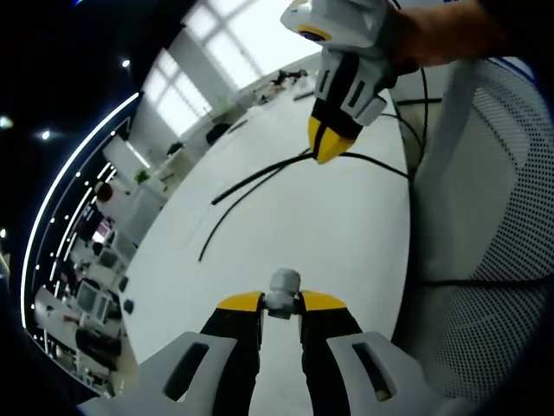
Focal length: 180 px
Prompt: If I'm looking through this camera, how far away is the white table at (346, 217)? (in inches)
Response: Somewhere near 11.6 in.

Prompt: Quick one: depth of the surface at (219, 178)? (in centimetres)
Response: It's about 71.5 cm away.

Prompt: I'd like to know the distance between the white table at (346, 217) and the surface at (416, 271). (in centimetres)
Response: approx 14.8 cm

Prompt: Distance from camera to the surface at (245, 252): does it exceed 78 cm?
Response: no

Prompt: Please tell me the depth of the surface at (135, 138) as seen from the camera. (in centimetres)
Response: Close to 386.8 cm.

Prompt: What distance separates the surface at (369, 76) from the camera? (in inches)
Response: Estimated at 4.0 in.

